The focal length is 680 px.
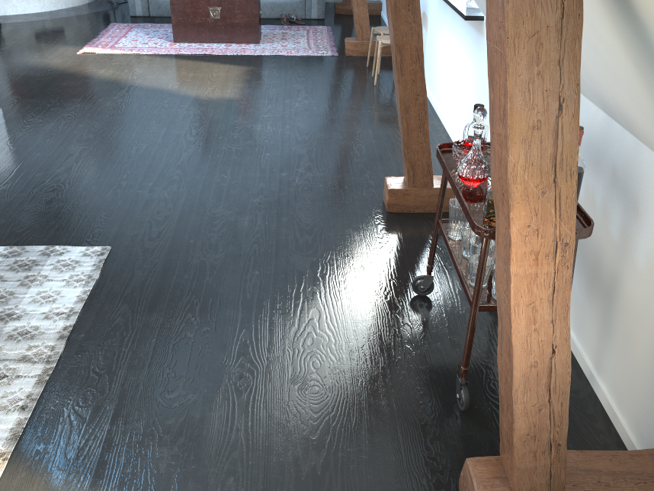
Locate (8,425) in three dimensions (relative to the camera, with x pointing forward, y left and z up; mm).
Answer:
(2353, 1084, -611)

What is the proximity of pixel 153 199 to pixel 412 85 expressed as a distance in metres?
1.61

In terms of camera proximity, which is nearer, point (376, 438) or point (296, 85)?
point (376, 438)

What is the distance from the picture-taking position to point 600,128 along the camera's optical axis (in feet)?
8.10

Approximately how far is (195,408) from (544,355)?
1302 mm

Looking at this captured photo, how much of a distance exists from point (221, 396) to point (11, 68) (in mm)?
5005

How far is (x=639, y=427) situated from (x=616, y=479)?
312mm

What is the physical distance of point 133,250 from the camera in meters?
3.40

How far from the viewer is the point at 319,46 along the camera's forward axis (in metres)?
7.26

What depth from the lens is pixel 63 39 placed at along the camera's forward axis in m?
7.30

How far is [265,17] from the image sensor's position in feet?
27.8

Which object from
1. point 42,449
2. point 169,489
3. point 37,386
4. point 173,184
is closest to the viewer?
point 169,489

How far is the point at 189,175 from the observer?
4213 millimetres

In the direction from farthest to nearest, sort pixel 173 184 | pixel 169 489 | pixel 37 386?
1. pixel 173 184
2. pixel 37 386
3. pixel 169 489

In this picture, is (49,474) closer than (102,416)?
Yes

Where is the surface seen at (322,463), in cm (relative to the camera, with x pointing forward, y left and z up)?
(222, 2, -71)

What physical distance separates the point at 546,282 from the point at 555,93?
45 centimetres

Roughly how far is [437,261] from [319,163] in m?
1.37

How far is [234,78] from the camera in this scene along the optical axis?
6102 millimetres

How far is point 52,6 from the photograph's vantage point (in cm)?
868

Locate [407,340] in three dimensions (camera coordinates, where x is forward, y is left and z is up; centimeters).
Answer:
(279, -33, -39)

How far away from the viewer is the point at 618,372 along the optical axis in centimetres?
236

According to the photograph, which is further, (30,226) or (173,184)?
(173,184)
